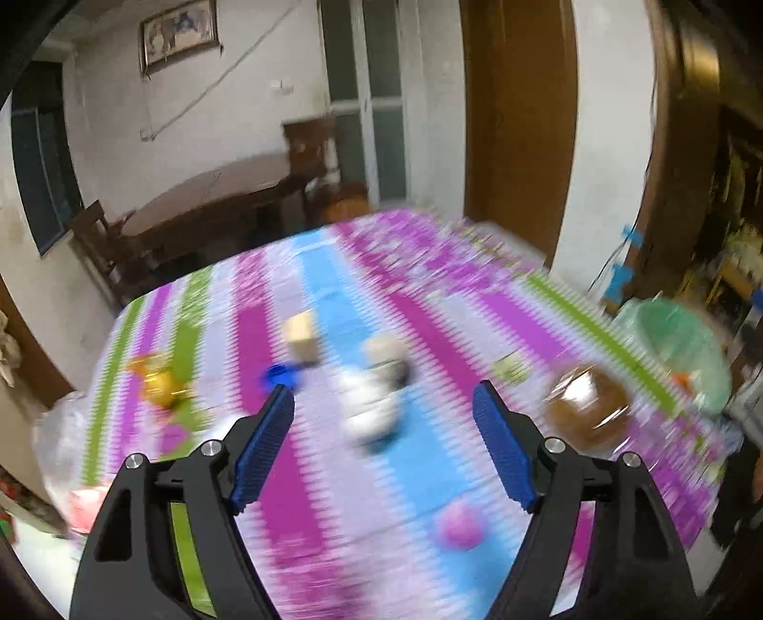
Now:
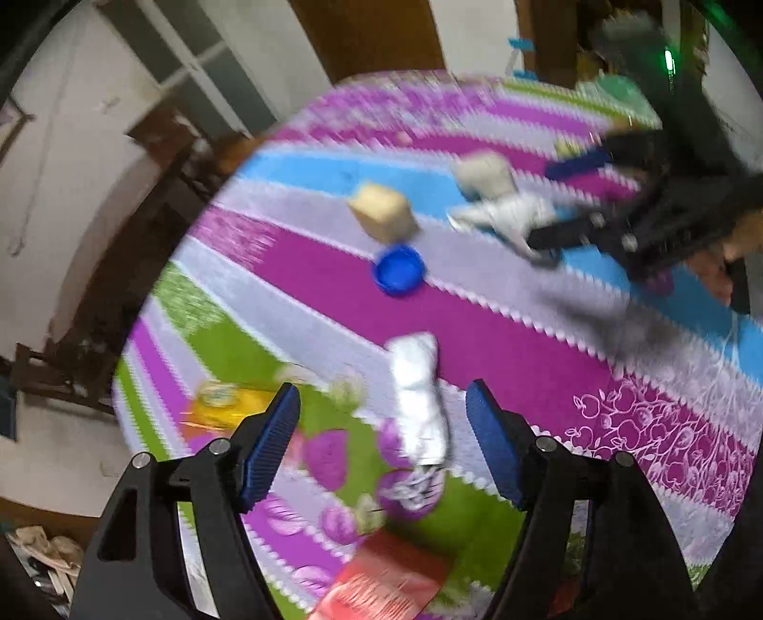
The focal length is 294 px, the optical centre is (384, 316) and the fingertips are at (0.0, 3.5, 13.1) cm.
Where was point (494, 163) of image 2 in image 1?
[387, 351]
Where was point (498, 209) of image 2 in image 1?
[359, 387]
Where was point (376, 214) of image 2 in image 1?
[292, 337]
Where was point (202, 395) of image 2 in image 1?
[150, 358]
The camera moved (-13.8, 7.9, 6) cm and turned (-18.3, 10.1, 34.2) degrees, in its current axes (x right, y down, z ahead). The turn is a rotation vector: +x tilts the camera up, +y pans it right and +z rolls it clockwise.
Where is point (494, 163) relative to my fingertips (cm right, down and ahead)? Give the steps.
Match in image 1: (387, 351)
Lens distortion: too large to triangulate
Depth ≈ 20.1 cm
Right of the camera ≈ 8.9 cm
Down from the camera ≈ -12.3 cm
From the fingertips = (right, down, depth) − fingertips = (8.9, -12.3, 20.1) − (0.0, 3.5, 13.1) = (8.9, -15.8, 7.0) cm
Between the fingers? no
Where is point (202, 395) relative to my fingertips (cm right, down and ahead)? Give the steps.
Match in image 1: (150, 358)
Lens distortion: too large to triangulate
Depth ≈ 20.3 cm
Right of the camera ≈ -15.0 cm
Down from the camera ≈ 6.5 cm
From the fingertips = (right, down, depth) − fingertips = (-15.0, 6.5, 20.3) − (0.0, 3.5, 13.1) = (-15.0, 3.0, 7.2) cm
Between the fingers? no
